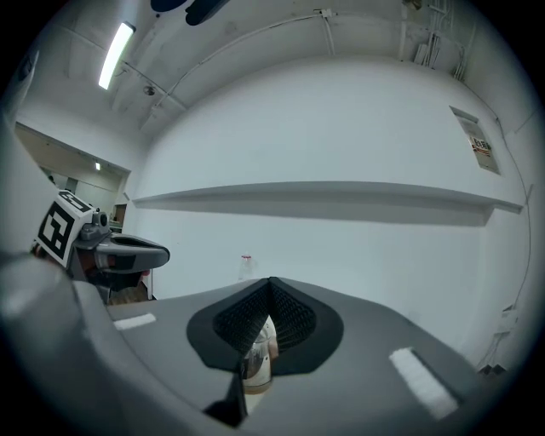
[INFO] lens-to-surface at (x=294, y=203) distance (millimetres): 717
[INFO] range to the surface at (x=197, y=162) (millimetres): 921
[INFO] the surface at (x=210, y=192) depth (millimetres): 910
